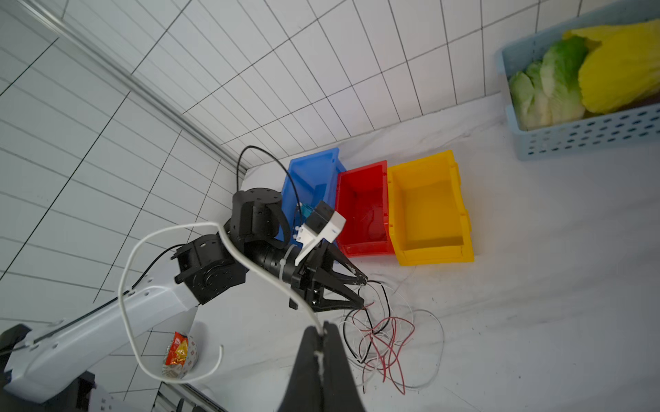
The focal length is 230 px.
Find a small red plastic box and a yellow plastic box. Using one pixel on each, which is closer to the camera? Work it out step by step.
Small red plastic box: pixel (356, 202), depth ~ 57.9 cm
Yellow plastic box: pixel (429, 219), depth ~ 46.1 cm
Compare the depths: 46.1 < 57.9
Closer: yellow plastic box
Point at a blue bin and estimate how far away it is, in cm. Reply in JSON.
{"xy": [315, 170], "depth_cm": 63.1}
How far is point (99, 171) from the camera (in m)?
0.642
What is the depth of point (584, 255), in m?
0.321
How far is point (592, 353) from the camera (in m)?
0.283
